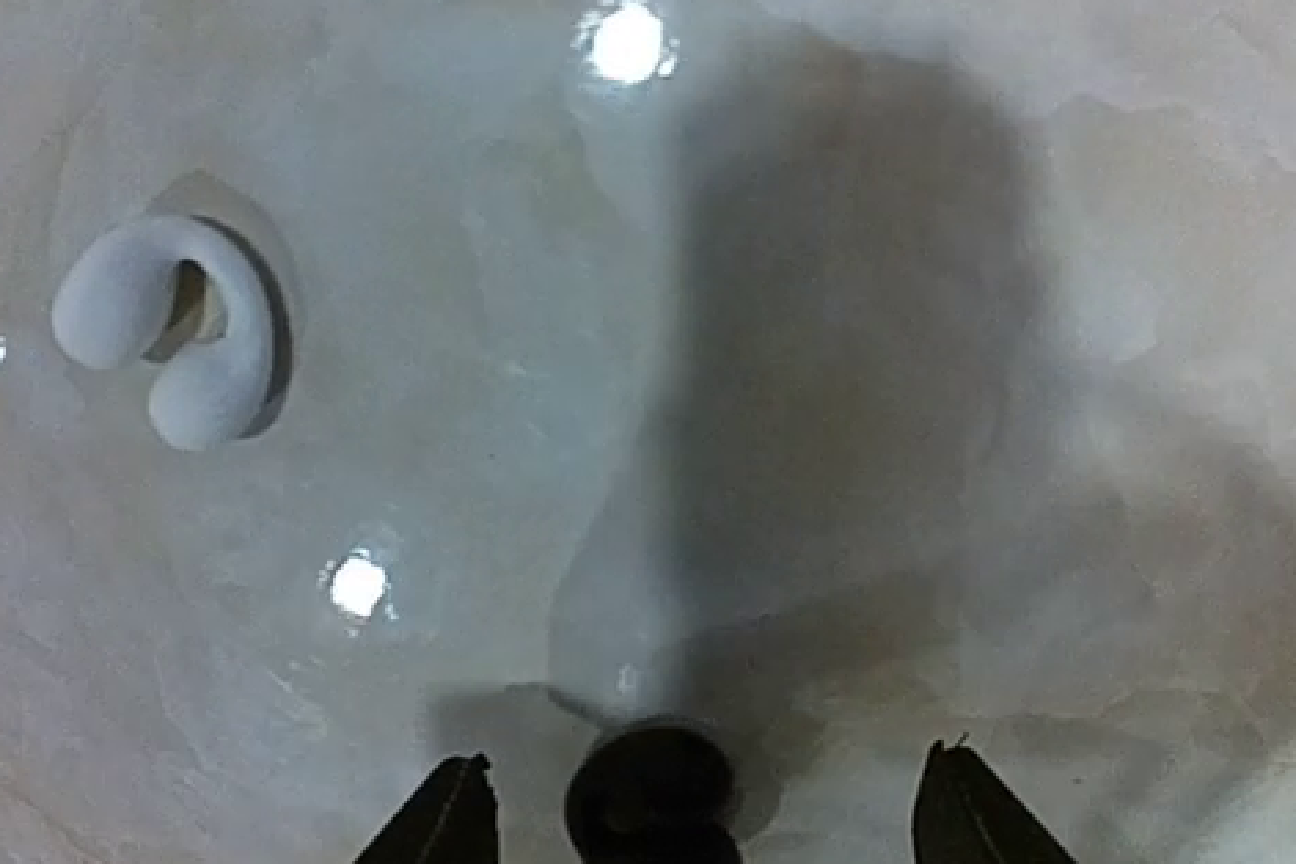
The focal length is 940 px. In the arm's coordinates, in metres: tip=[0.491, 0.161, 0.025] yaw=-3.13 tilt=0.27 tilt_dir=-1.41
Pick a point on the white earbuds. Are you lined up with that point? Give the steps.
White earbuds: pixel (108, 301)
Where the gripper would land: (709, 746)
Offset right in the image ≈ -0.066 m
Offset up in the image ≈ 0.056 m
Image right, in the arm's axes = (cos(yaw), sin(yaw)) = (cos(-3.13), sin(-3.13)) = (-1.000, -0.012)
Image up, in the arm's axes = (-sin(yaw), cos(yaw)) = (0.012, -1.000)
Move = offset right × image right + offset up × image up = -0.066 × (-1.000, -0.012) + 0.056 × (0.012, -1.000) = (0.067, -0.055) m
Target = tip + move = (0.491, 0.161) + (0.067, -0.055) = (0.558, 0.106) m
Length of the move = √(0.067² + (-0.055)²) = 0.087 m
Lined up (within 0.02 m)? 0.087 ≥ 0.02, so no
